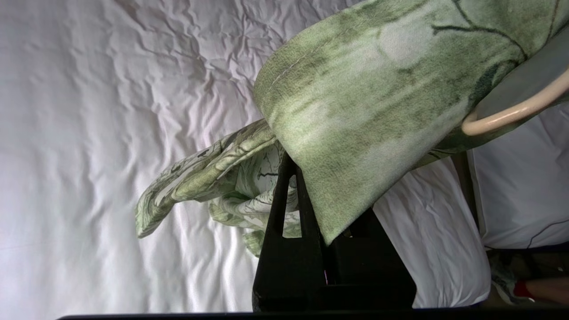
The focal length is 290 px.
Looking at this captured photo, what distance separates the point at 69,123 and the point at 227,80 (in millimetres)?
327

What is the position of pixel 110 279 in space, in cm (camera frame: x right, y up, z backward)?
(-28.4, -19.2, -46.9)

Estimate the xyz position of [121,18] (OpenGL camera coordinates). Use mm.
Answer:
(-355, 318, -622)

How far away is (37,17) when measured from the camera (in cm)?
55.5

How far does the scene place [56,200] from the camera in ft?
1.558

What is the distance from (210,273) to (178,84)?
0.399 metres

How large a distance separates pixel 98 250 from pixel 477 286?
90.1 cm

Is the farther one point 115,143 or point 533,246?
point 533,246

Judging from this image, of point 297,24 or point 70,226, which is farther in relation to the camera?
point 297,24

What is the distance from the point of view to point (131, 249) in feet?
1.622

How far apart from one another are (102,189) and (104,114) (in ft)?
0.483

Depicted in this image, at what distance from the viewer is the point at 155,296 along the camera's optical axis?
0.485m

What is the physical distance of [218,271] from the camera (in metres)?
0.536

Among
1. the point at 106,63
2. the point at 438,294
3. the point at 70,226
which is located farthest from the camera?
the point at 438,294

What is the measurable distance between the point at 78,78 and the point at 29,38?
109 millimetres

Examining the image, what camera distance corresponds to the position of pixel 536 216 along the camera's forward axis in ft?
3.690

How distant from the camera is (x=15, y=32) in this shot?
1.747 ft

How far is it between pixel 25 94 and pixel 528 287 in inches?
79.23

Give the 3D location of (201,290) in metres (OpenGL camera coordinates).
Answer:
(-0.148, -0.229, -0.516)

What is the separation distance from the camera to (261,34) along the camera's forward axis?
75.5 cm

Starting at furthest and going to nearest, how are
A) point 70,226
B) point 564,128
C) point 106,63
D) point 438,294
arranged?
point 564,128 > point 438,294 > point 106,63 > point 70,226

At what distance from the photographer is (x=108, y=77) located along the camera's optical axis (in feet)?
1.879

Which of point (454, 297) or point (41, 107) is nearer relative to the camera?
point (41, 107)
